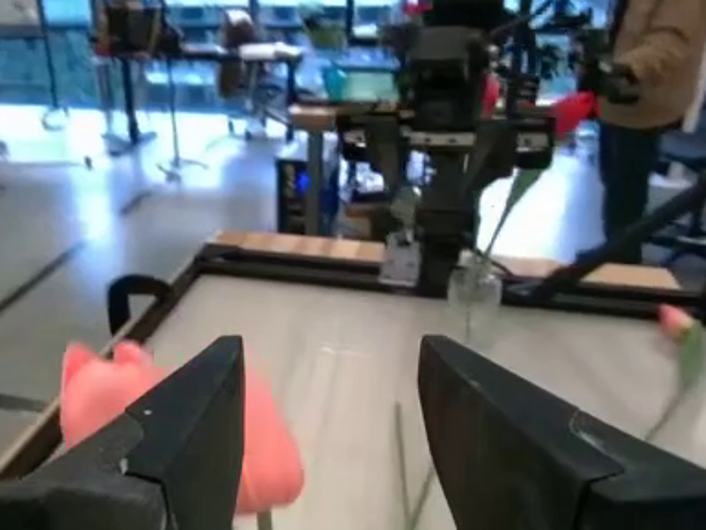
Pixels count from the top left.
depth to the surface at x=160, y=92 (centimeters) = 459.2
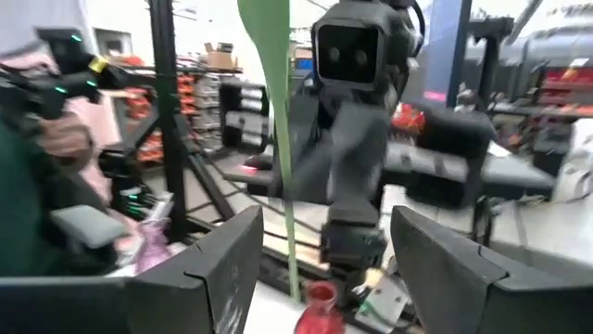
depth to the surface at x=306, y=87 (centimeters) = 19.6
